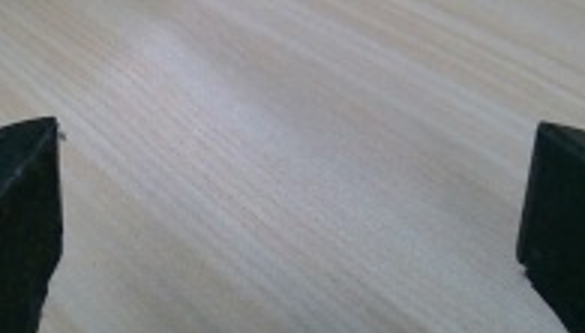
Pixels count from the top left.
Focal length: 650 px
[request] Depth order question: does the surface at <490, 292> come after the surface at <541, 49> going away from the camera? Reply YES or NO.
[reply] NO
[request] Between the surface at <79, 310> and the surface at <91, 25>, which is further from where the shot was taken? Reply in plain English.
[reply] My answer is the surface at <91, 25>.
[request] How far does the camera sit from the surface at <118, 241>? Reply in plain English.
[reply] Approximately 5.6 in.
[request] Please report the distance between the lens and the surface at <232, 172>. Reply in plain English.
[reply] Roughly 5.9 in.
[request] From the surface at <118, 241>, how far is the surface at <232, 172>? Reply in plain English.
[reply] approx 1.2 in
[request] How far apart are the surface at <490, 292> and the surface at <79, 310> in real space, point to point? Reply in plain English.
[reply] 3.3 in
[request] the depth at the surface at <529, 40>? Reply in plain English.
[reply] The surface at <529, 40> sits about 6.7 in away.
